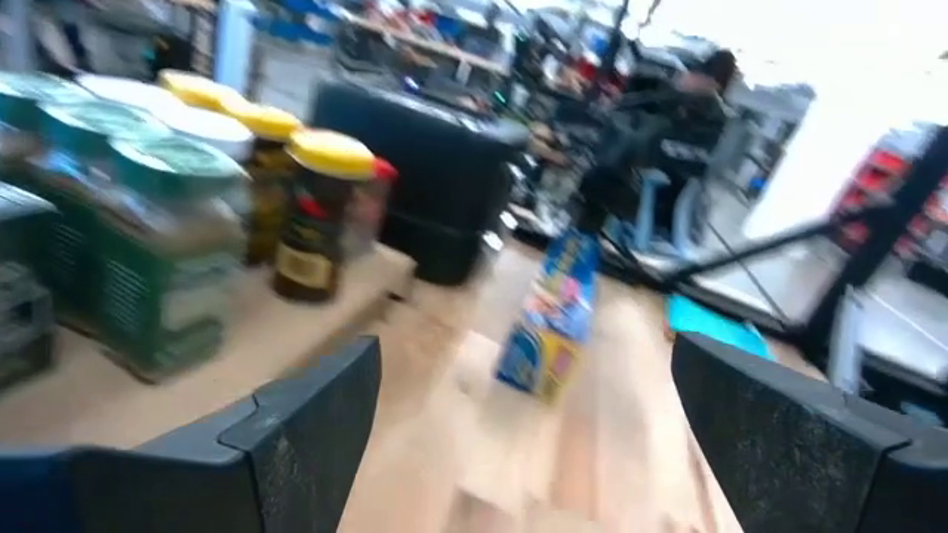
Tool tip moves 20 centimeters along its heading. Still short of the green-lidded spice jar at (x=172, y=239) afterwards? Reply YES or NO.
NO.
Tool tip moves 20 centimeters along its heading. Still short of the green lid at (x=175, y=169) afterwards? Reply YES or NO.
NO.
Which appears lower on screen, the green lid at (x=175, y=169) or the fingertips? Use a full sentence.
The fingertips are lower in the camera image.
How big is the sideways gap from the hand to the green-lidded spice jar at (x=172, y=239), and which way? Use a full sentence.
Taken left-right from the claw, the green-lidded spice jar at (x=172, y=239) is located 0.144 meters left.
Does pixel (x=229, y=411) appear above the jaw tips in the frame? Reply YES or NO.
NO.
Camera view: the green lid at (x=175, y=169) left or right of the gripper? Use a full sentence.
The side of the gripper that the green lid at (x=175, y=169) is on is the left.
